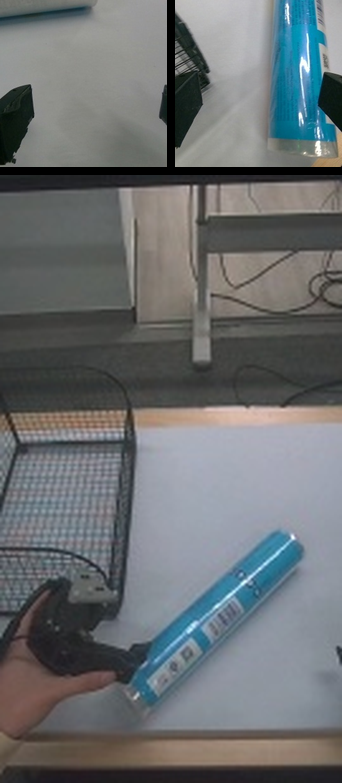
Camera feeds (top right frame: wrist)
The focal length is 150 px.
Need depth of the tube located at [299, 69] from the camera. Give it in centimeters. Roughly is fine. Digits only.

14

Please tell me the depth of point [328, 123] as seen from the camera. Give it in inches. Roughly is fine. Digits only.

5

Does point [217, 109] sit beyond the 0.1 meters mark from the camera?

yes

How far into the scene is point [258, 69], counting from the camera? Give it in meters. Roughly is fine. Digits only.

0.20

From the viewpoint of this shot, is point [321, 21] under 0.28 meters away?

yes

